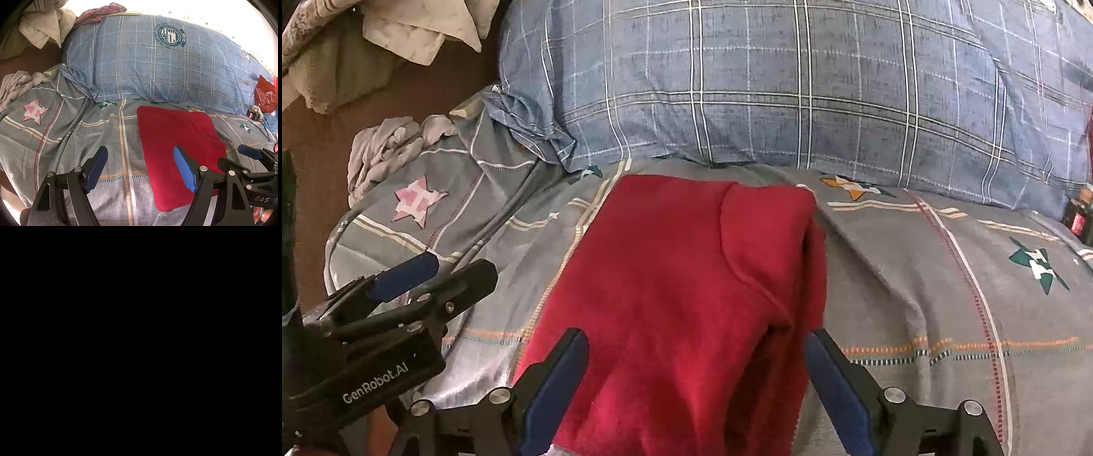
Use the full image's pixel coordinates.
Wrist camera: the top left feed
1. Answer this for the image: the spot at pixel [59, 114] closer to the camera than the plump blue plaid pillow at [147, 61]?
Yes.
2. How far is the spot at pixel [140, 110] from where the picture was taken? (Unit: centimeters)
36.3 centimeters.
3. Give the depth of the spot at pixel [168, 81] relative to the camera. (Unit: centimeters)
48.7 centimeters.
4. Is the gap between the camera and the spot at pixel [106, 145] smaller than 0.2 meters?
No.
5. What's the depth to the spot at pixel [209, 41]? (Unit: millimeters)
403 millimeters.
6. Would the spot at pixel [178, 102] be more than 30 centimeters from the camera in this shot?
Yes.
